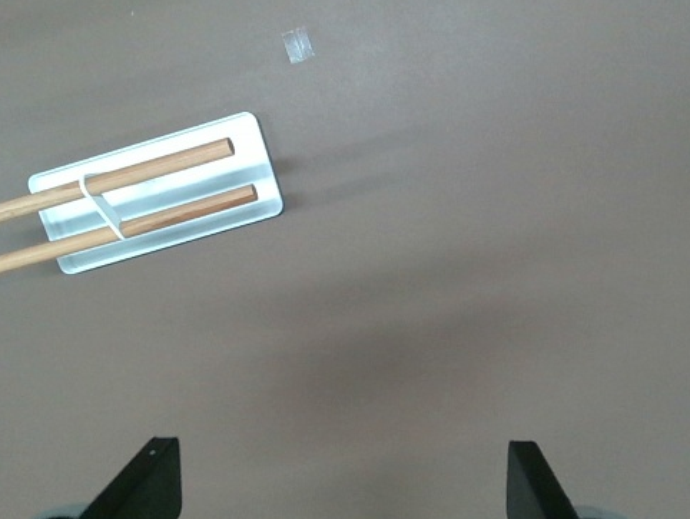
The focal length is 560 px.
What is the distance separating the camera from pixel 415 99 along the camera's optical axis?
1.767 feet

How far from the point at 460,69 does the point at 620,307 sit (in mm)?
298

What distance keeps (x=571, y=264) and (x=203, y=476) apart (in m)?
0.46

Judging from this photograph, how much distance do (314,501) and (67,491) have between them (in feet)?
0.91

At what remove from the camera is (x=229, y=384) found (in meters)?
0.61

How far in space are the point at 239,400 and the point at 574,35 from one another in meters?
0.51

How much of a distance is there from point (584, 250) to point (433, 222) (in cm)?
16.0

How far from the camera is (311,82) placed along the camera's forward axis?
54.1 centimetres

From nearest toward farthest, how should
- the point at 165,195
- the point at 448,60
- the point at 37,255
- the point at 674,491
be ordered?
the point at 37,255 < the point at 448,60 < the point at 165,195 < the point at 674,491

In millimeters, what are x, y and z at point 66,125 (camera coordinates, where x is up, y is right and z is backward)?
(134, -277, -564)

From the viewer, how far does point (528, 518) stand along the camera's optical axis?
0.413ft

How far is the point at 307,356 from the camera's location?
23.55 inches

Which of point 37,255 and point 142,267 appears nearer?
point 37,255

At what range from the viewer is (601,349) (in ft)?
1.90

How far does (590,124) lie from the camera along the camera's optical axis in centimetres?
53.3

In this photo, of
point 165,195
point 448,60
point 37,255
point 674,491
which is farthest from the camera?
point 674,491

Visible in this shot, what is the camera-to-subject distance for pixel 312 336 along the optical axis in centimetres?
59.3

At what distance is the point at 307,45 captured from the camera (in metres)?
0.54

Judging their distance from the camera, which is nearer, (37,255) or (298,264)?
(37,255)

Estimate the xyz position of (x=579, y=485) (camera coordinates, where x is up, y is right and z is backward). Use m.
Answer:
(-0.253, 0.262, -0.611)

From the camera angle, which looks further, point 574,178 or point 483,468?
point 483,468

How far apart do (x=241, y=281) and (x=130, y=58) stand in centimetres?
24.5

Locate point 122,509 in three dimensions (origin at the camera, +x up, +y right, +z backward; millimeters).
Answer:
(-53, -47, -122)
